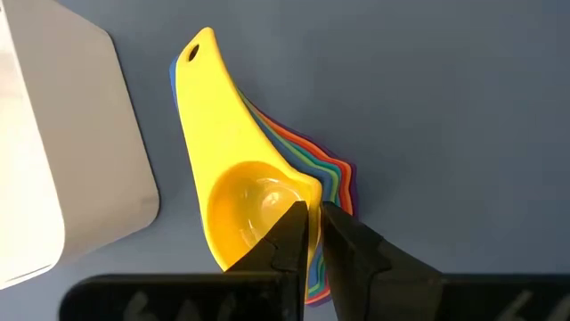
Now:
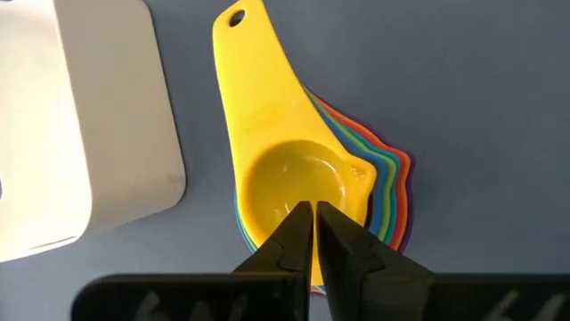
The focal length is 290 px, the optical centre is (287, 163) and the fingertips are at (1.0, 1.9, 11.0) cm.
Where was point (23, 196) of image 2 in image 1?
out of view
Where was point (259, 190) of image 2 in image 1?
[222, 211]
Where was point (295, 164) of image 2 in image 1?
[251, 181]
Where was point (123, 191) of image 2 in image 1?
[96, 216]
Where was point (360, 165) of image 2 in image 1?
[305, 180]
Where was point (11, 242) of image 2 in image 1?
out of view
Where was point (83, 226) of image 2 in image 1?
[57, 254]
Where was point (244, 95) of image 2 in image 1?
[202, 124]
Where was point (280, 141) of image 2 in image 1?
[235, 163]
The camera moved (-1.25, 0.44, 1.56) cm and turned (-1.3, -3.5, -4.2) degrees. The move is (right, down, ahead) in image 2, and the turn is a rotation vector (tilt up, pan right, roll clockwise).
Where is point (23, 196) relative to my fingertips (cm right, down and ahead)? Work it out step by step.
Match in image 1: out of view, so can't triangulate
Estimated depth: about 22.6 cm
Right of the camera: about -20.9 cm
Down from the camera: about 2.6 cm
From the fingertips = (right, down, depth) - fingertips = (-20.9, 2.6, 22.6) - (1.0, 1.9, 11.0) = (-21.9, 0.7, 11.6) cm
Between the fingers? no
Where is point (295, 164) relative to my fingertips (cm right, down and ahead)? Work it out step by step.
Match in image 1: (251, 181)
Lens distortion: small
With the camera's turn undone = (251, 181) rotated by (1.3, 3.5, 4.2) degrees = (268, 172)
Disparity in x = 268 - 295 = -27 px
Pixels from centre = 268 - 287 = -19 px
Depth = (focal length * move right - pixels from centre * move ahead) / disparity = (290 * (-1.25) - (-19) * 1.56) / (-27) = (-362.5 - (-29.64)) / (-27) = -332.86 / (-27) = 12.3 cm
Right of the camera = (x - centre x) * depth / focal length = (295 - 287) * 12.3 / 290 = 0.3 cm
Down from the camera = (y - centre y) * depth / focal length = (164 - 163) * 12.3 / 290 = 0.0 cm
From the fingertips = (right, down, depth) - fingertips = (0.3, 0.0, 12.3) - (1.0, 1.9, 11.0) = (-0.7, -1.9, 1.3) cm
Between the fingers? no
